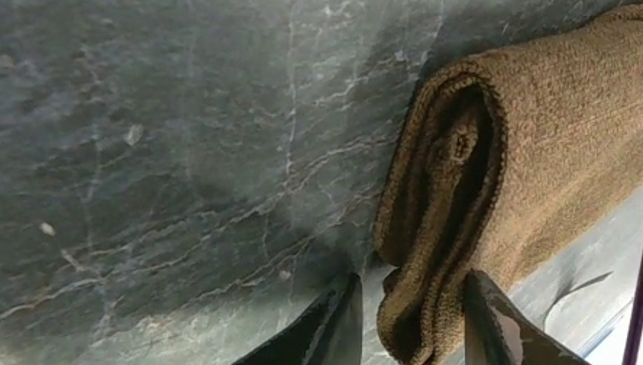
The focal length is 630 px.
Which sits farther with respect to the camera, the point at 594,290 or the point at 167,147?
the point at 594,290

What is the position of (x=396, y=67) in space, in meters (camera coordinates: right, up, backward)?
(0.013, 0.020, -0.109)

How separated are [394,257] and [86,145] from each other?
0.264 ft

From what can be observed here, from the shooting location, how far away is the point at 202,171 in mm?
95

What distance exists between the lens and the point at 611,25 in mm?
144

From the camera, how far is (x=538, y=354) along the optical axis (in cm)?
8.7

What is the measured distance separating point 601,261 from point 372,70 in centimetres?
33.6

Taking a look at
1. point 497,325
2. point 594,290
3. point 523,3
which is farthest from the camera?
point 594,290

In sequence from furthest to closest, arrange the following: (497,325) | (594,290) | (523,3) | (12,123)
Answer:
(594,290) → (523,3) → (497,325) → (12,123)

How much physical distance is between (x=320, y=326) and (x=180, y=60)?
0.049 m

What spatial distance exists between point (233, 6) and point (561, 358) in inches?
2.55

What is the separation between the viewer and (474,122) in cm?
11.4

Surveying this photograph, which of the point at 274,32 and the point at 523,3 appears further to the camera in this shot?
the point at 523,3

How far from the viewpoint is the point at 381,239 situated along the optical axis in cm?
13.8

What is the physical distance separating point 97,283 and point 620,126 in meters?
0.108

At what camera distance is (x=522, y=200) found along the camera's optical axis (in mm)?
122

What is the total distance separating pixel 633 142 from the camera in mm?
176

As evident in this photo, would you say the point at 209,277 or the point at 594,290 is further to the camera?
the point at 594,290

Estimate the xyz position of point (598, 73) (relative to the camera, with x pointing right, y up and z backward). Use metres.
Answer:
(0.058, 0.023, -0.123)

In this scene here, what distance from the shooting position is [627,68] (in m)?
0.131

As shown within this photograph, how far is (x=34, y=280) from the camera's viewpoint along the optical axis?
87 mm

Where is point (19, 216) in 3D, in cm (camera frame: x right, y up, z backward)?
(-3.5, -0.4, -7.9)
